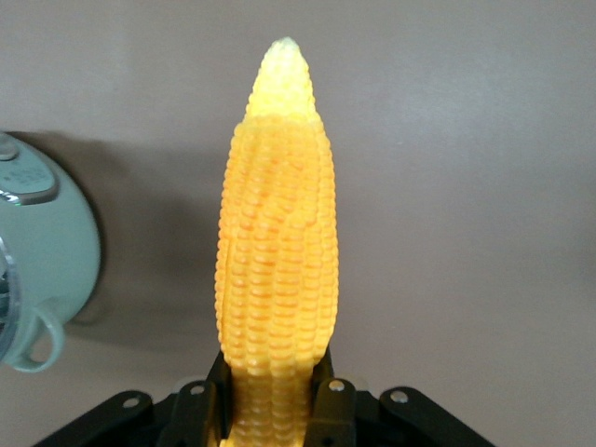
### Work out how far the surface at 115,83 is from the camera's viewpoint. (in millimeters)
Maybe 386 mm.

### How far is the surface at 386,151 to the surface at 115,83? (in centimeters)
That's roughly 30.1 cm.

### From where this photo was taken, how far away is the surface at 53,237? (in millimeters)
Estimated at 342 mm.

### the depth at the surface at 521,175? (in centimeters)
Estimated at 37.2 cm.

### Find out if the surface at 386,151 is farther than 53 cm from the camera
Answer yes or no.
No

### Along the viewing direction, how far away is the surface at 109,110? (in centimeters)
It's about 39.4 cm away.

